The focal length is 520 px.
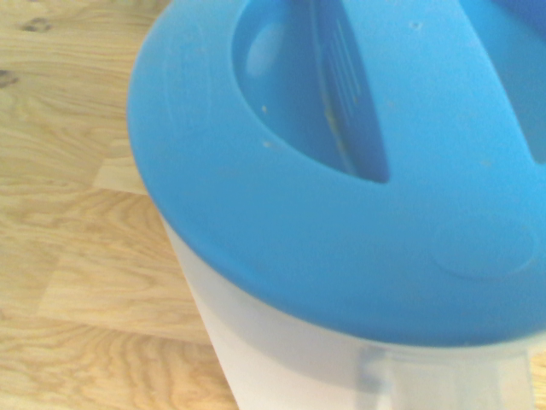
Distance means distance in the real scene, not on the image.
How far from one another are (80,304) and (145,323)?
1.75 inches

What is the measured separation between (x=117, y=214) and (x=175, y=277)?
6.6cm

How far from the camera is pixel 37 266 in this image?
0.34 m

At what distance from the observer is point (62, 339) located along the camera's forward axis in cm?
31.9

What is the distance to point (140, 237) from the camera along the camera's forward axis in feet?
1.17

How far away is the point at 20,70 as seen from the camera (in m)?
0.44

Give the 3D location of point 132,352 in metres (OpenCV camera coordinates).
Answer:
(-0.086, 0.092, 0.316)

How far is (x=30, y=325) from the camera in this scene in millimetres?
324

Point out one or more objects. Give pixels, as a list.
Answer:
- blue lid (341, 171)

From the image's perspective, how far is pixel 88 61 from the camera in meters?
0.45

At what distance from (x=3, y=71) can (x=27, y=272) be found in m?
0.20

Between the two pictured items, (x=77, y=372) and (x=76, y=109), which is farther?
(x=76, y=109)

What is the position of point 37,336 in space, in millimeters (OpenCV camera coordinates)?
(-145, 83, 321)

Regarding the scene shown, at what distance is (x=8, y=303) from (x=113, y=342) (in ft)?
0.25

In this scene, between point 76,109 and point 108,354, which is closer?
point 108,354

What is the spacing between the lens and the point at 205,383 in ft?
1.00

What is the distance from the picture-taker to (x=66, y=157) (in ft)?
1.29
